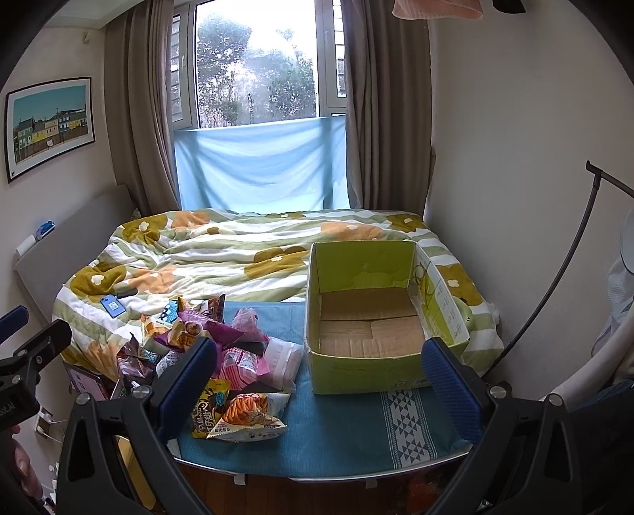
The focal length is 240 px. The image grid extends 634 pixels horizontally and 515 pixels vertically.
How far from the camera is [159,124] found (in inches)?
43.90

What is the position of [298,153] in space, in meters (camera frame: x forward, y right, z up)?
(1.493, -0.124, 0.779)

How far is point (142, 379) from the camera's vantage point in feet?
1.064

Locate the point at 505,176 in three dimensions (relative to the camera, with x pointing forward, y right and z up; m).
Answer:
(0.716, 0.768, 0.382)

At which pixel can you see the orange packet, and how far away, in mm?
[248,416], 280 mm

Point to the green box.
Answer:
(356, 369)

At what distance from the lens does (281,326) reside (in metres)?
0.512

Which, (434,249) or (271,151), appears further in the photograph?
(271,151)

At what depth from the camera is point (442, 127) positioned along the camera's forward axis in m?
1.155

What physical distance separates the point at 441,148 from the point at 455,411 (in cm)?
158.3

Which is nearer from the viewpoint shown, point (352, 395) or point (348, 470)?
point (348, 470)

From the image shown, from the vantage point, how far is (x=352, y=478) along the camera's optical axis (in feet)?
0.824

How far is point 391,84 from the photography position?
3.679 ft

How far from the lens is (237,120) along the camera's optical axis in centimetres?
135.7

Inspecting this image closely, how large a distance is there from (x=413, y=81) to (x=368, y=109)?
389mm

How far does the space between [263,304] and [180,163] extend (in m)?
1.488

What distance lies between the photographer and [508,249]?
0.759 metres

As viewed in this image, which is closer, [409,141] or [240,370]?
[240,370]

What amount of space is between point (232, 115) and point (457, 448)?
188.5 cm
